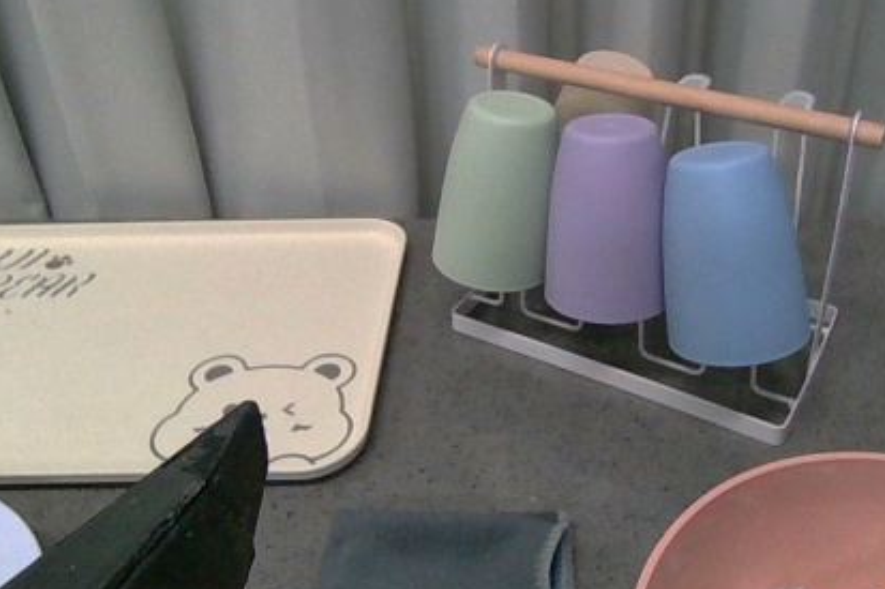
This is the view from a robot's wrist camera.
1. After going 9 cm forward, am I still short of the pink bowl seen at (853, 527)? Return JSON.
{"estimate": true}
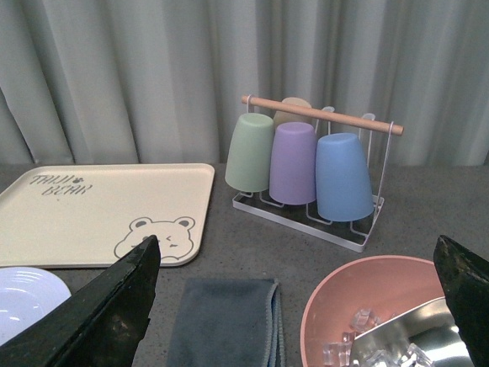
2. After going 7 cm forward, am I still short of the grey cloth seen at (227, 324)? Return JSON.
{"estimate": true}
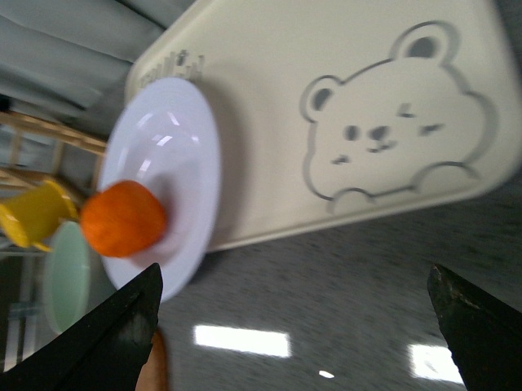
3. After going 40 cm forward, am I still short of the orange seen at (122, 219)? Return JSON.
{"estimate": false}
